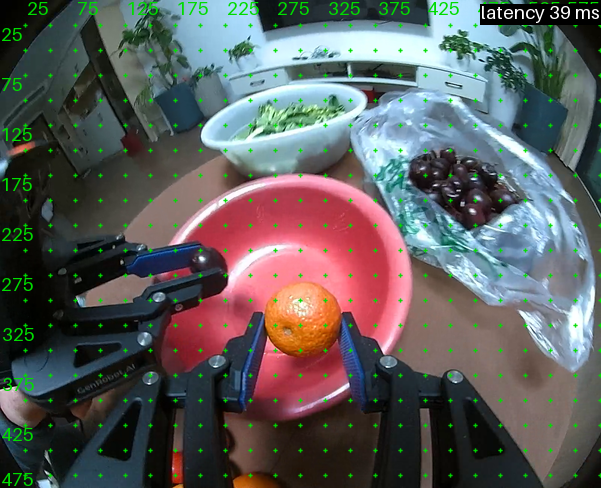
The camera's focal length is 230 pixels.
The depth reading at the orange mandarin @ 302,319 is 10.1 centimetres.
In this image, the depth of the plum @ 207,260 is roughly 14.0 centimetres.
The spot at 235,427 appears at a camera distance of 14.2 centimetres.
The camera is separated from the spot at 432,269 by 18.8 centimetres.
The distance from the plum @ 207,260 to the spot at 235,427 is 13.4 centimetres.
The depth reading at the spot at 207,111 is 173.1 centimetres.
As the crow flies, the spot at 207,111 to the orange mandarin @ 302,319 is 235.7 centimetres.
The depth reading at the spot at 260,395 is 11.6 centimetres.
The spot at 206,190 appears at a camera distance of 32.4 centimetres.
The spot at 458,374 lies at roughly 6.1 centimetres from the camera.
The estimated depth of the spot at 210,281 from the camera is 13.1 centimetres.
